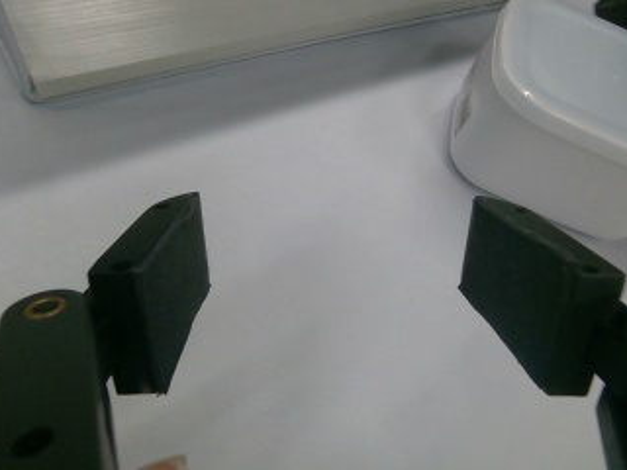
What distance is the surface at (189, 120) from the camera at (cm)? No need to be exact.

22

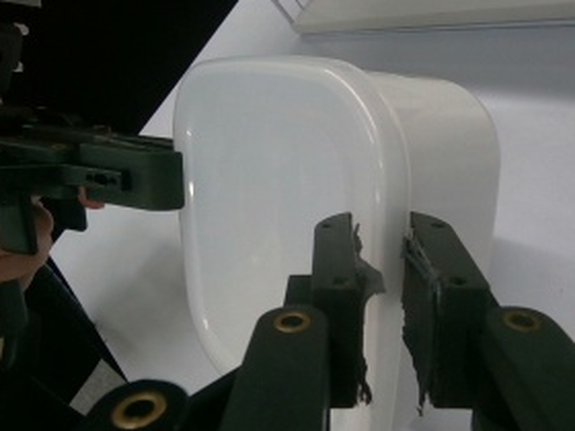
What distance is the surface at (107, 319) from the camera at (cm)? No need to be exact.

36

